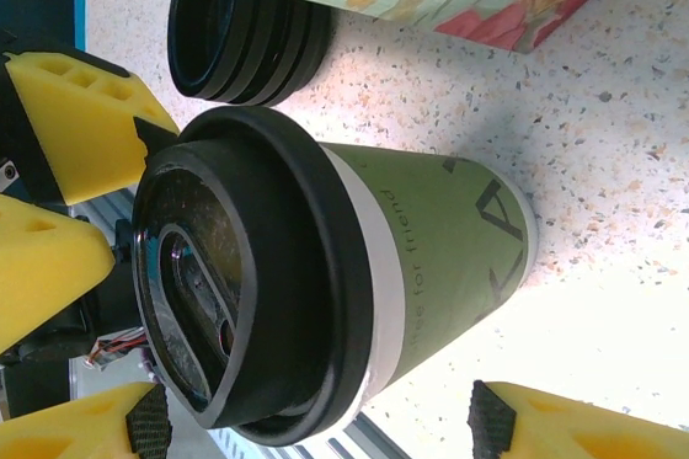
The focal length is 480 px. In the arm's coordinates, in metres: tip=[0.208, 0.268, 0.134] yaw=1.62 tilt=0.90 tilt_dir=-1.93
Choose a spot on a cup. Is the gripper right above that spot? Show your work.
Cup: at (306, 270)
Where the gripper would land: (356, 388)
Gap right in the picture ≈ -0.008 m
Gap up in the picture ≈ 0.024 m
Picture right, in the arm's axes = (cos(yaw), sin(yaw)) = (cos(1.62), sin(1.62)) = (-0.049, 0.999)
Picture up, in the arm's axes = (-sin(yaw), cos(yaw)) = (-0.999, -0.049)
Move = gap right × picture right + gap up × picture up = -0.008 × (-0.049, 0.999) + 0.024 × (-0.999, -0.049) = (-0.024, -0.009) m
Goal = tip + move = (0.208, 0.268) + (-0.024, -0.009) = (0.184, 0.259) m
Distance to move = √((-0.024)² + (-0.009)²) = 0.026 m
Lined up (within 0.02 m)? 0.026 ≥ 0.02, so no
